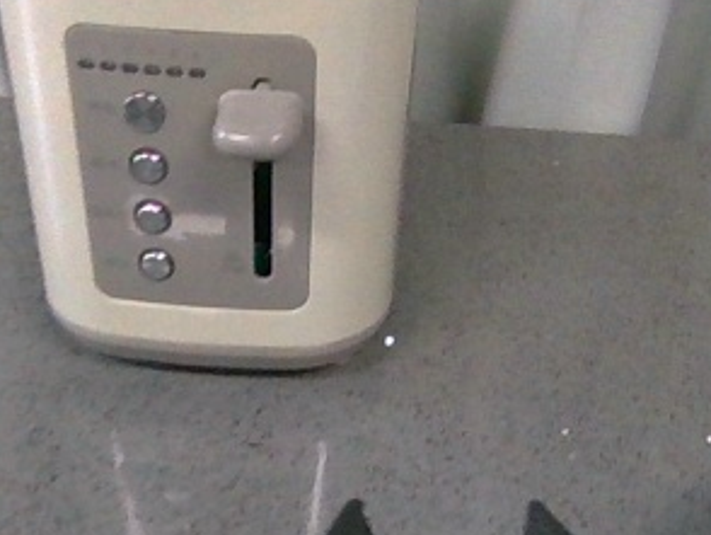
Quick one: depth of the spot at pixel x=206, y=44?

~12.8 in

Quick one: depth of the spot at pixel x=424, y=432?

~15.5 in

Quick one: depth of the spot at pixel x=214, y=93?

~13.1 in

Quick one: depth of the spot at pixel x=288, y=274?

~14.7 in

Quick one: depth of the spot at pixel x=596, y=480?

~14.7 in

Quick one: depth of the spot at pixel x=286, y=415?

~15.7 in

